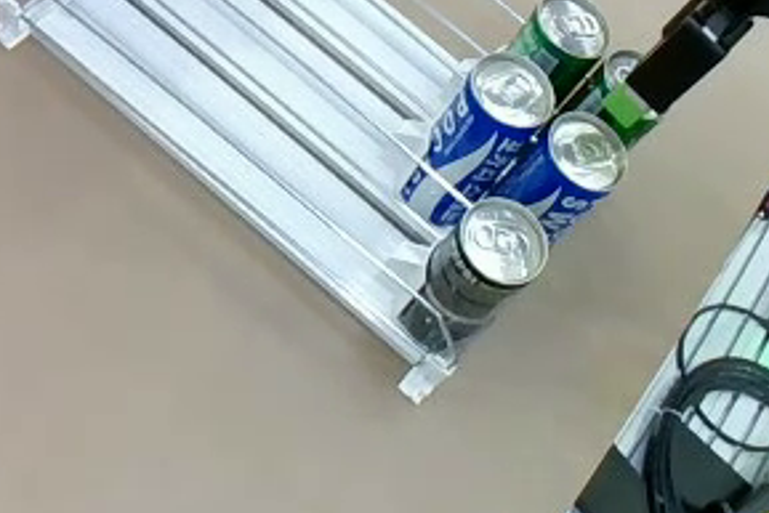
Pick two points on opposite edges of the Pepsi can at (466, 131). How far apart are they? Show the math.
Real size ≈ 5.1 cm
Edge pixels: (442, 111), (508, 165)
Size in the image = √((508 − 442)² + (165 − 111)²) = 85 px
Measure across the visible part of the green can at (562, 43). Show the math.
Real size ≈ 4.9 cm
Edge pixels: (530, 19), (593, 68)
Size in the image = √((593 − 530)² + (68 − 19)²) = 80 px
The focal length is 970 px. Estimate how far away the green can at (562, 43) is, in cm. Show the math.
Distance from the camera = focal length × real size / size in the image = 970 × 4.9 / 80 = 59.4 cm
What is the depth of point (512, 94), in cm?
53.2
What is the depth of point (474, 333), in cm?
59.3
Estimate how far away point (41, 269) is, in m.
0.57
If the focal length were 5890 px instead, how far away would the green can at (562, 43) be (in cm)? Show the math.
Distance from the camera = focal length × real size / size in the image = 5890 × 4.9 / 80 = 360.8 cm
